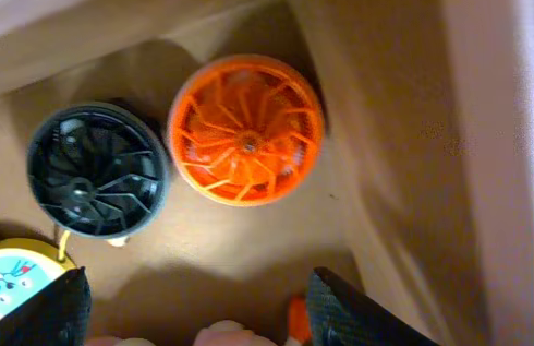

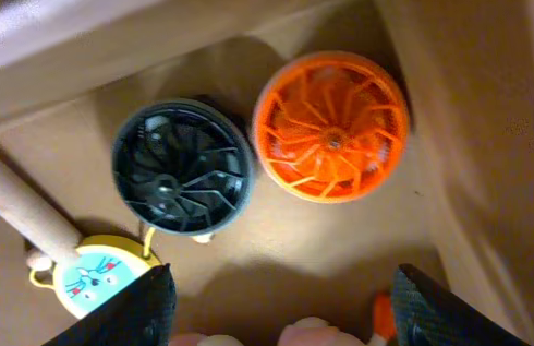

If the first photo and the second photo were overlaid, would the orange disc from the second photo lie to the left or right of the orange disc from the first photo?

right

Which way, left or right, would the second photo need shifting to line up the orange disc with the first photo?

left

